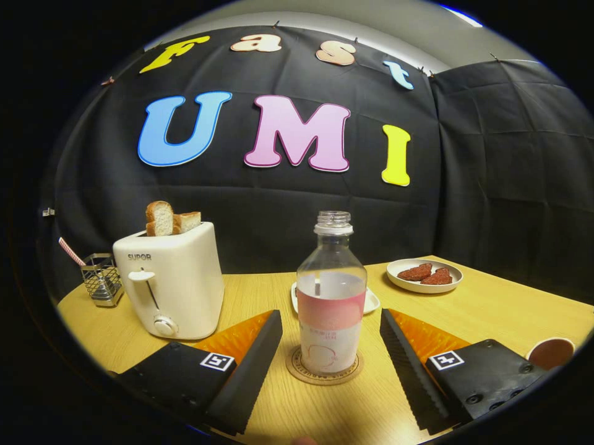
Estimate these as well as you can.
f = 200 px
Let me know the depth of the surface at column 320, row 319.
Approx. 144 millimetres
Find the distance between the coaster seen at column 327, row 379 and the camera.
Approx. 146 millimetres
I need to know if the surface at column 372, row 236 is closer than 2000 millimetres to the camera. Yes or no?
Yes
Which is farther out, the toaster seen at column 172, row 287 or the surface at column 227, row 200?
The surface at column 227, row 200
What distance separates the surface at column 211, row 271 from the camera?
Approx. 298 millimetres
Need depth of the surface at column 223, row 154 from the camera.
Approx. 524 millimetres
